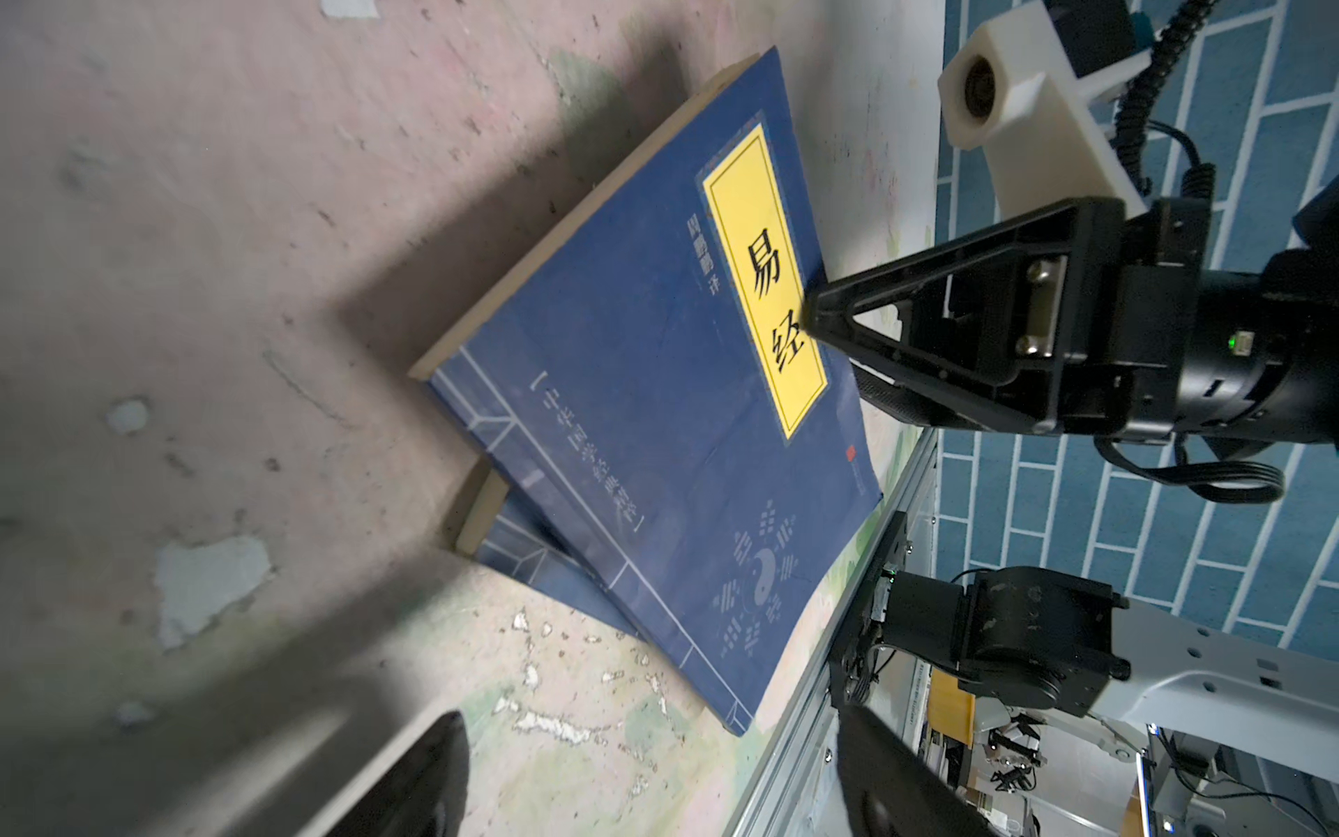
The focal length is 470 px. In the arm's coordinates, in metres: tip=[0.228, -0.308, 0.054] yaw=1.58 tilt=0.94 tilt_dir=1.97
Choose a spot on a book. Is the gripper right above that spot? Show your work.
Book: pixel (639, 381)
Spot straight below the gripper: (511, 653)
Gap right in the picture: about 0.024 m
Gap up in the picture: about 0.064 m
Picture right, in the arm's axes = (cos(yaw), sin(yaw)) = (cos(1.58), sin(1.58)) = (-0.009, 1.000)
Picture up, in the arm's axes = (-sin(yaw), cos(yaw)) = (-1.000, -0.009)
Move = gap right * picture right + gap up * picture up = 0.024 * (-0.009, 1.000) + 0.064 * (-1.000, -0.009) = (-0.064, 0.023) m
Goal = tip + move = (0.228, -0.308) + (-0.064, 0.023) = (0.164, -0.285) m
Length of the move = sqrt((-0.064)^2 + 0.023^2) = 0.068 m
Lined up (within 0.02 m)? 0.068 >= 0.02, so no
